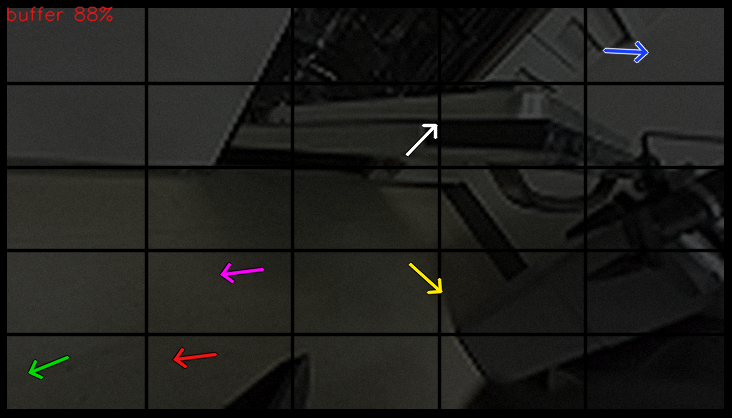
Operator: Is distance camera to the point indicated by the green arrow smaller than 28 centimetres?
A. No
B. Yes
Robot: A. No
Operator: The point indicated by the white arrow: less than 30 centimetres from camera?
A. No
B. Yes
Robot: A. No
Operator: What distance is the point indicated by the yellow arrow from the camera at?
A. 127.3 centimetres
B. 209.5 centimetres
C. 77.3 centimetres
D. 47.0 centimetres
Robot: A. 127.3 centimetres
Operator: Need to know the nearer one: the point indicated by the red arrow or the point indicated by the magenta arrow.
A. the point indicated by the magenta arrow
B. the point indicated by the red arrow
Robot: B. the point indicated by the red arrow
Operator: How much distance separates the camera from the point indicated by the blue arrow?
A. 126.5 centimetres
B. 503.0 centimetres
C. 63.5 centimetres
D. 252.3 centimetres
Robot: A. 126.5 centimetres
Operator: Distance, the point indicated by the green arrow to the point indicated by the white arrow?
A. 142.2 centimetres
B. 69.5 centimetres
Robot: B. 69.5 centimetres
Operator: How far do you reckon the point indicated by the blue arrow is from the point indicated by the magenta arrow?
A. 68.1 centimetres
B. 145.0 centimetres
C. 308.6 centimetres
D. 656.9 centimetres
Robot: B. 145.0 centimetres
